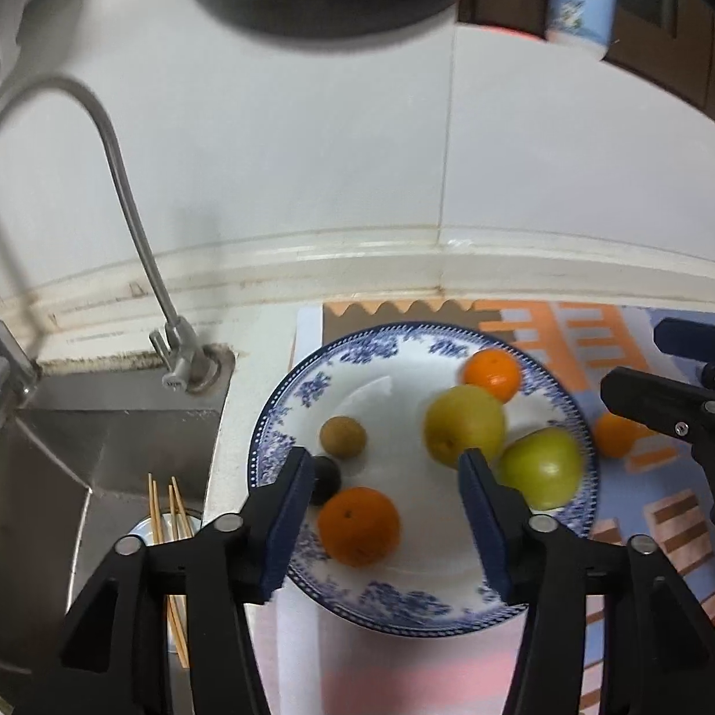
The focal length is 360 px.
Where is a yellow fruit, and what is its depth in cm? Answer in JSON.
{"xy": [464, 424], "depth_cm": 18.2}
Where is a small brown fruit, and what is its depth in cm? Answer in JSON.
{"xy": [342, 435], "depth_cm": 20.2}
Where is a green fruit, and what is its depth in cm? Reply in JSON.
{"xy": [543, 473], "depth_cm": 16.2}
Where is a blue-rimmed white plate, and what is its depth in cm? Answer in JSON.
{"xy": [389, 609], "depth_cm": 14.5}
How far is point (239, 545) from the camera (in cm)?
7.1
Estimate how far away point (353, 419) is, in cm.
21.0
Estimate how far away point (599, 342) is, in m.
0.288
